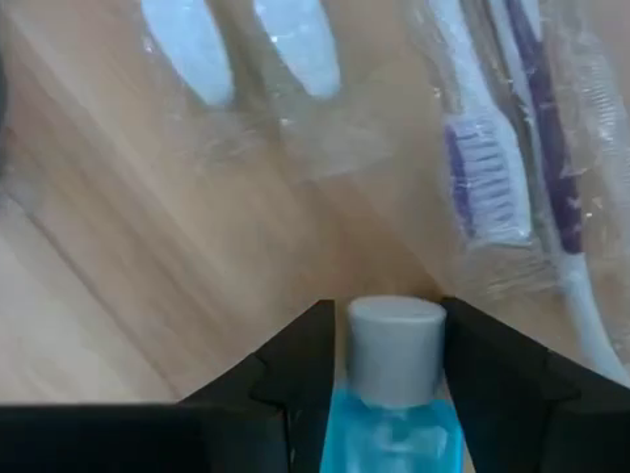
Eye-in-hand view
<question>If this photo were flipped horizontally, which side of the toothbrush at <180, 19> would the white cap at <395, 322> appear on, left or right?
(A) left
(B) right</question>
<answer>A</answer>
<question>Counting pixel columns from the left edge, does the toothbrush at <180, 19> sit in a higher-numbered column than the white cap at <395, 322>?
(A) yes
(B) no</question>
<answer>B</answer>
<question>Rotating the picture 90 degrees counterclockwise, which would sit farther left, the white cap at <395, 322> or the toothbrush at <180, 19>?
(A) the white cap
(B) the toothbrush</question>
<answer>B</answer>
